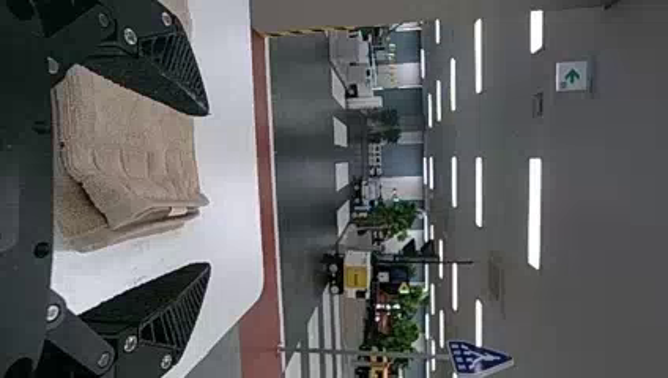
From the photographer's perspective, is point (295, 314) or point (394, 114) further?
point (394, 114)

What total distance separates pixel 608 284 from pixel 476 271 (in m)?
4.142

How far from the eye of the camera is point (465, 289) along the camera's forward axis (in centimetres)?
758.4

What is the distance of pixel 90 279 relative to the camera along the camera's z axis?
0.300 m

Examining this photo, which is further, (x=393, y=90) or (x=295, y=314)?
(x=393, y=90)

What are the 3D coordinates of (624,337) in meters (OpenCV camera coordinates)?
(2.073, 1.092, 2.465)

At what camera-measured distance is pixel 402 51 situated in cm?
994.3

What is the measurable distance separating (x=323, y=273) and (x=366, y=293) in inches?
32.57

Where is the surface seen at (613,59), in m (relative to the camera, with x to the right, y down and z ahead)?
(2.014, -0.944, 2.486)

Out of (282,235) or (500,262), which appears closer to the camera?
(282,235)

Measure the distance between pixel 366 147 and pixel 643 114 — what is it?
8.414 metres

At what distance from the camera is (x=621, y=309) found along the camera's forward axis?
8.137ft

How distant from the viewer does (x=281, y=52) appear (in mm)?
3586

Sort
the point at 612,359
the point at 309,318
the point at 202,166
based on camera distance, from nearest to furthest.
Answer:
the point at 202,166
the point at 612,359
the point at 309,318

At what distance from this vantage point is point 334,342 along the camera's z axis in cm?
592.1

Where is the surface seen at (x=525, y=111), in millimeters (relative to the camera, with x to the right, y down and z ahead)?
(2247, -925, 4102)

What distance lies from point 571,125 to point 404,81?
7408 millimetres

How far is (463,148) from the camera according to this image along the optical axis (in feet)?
24.837

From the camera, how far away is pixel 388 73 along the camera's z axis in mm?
10127

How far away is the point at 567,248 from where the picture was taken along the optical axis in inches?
126.25

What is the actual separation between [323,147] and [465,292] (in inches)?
184.44

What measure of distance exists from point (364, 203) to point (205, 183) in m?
9.356

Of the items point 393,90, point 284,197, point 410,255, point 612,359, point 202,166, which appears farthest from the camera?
point 393,90
